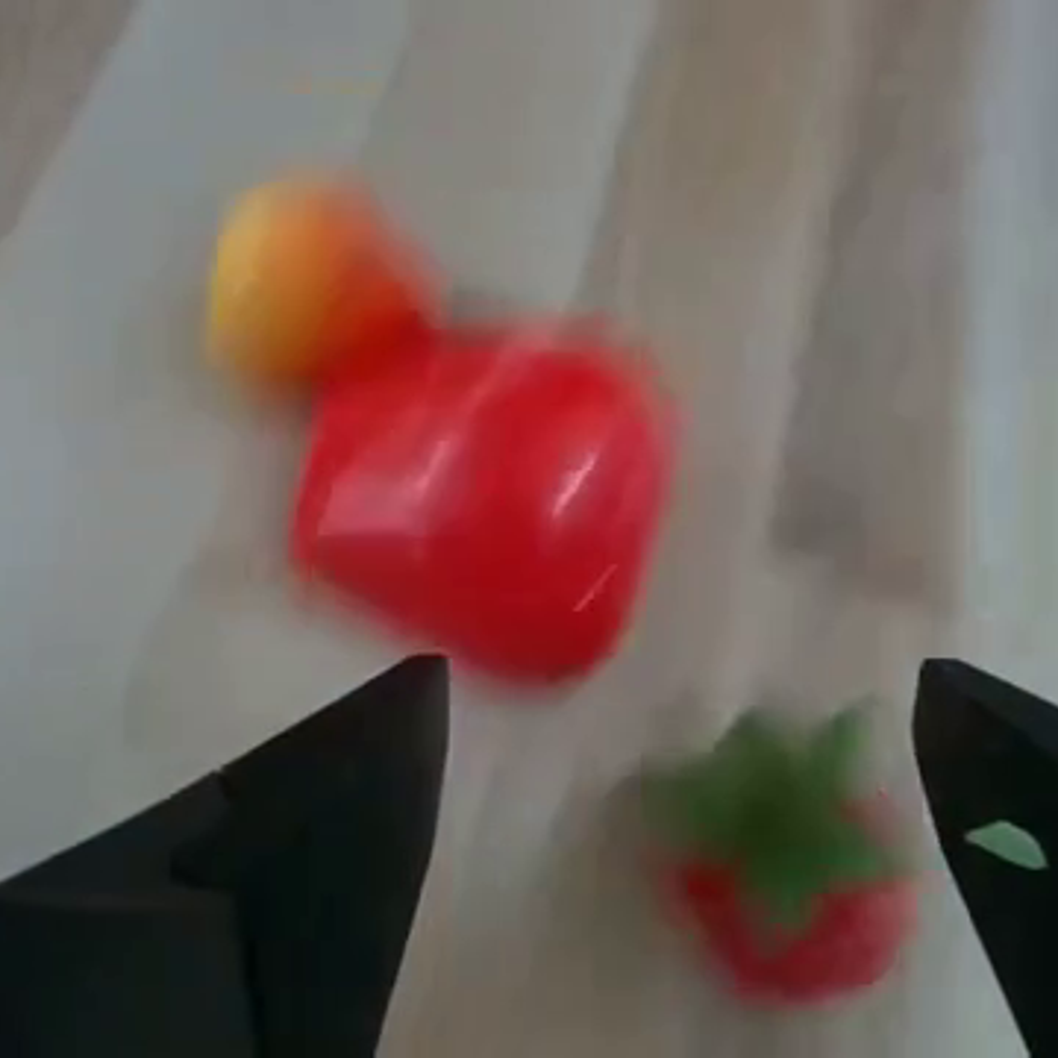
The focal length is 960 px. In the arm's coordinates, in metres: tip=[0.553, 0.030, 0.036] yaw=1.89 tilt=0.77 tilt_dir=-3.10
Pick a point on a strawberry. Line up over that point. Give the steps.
Strawberry: pixel (786, 862)
Where the gripper would land: (593, 751)
Offset right in the picture: about 0.023 m
Offset up in the picture: about -0.017 m
Picture right, in the arm's axes = (cos(yaw), sin(yaw)) = (cos(1.89), sin(1.89)) = (-0.314, 0.949)
Picture up, in the arm's axes = (-sin(yaw), cos(yaw)) = (-0.949, -0.314)
Move = offset right * picture right + offset up * picture up = 0.023 * (-0.314, 0.949) + (-0.017) * (-0.949, -0.314) = (0.009, 0.027) m
Goal = tip + move = (0.553, 0.030) + (0.009, 0.027) = (0.562, 0.057) m
Length of the move = sqrt(0.009^2 + 0.027^2) = 0.028 m
Already lined up (within 0.02 m)? 0.028 >= 0.02, so no
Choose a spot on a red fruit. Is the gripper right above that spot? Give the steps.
Red fruit: pixel (477, 504)
Where the gripper would land: (593, 751)
Offset right in the picture: about -0.022 m
Offset up in the picture: about 0.029 m
Picture right, in the arm's axes = (cos(yaw), sin(yaw)) = (cos(1.89), sin(1.89)) = (-0.314, 0.949)
Picture up, in the arm's axes = (-sin(yaw), cos(yaw)) = (-0.949, -0.314)
Move = offset right * picture right + offset up * picture up = -0.022 * (-0.314, 0.949) + 0.029 * (-0.949, -0.314) = (-0.021, -0.030) m
Goal = tip + move = (0.553, 0.030) + (-0.021, -0.030) = (0.532, 0.000) m
Length of the move = sqrt((-0.021)^2 + (-0.030)^2) = 0.037 m
Lined up (within 0.02 m)? 0.037 >= 0.02, so no
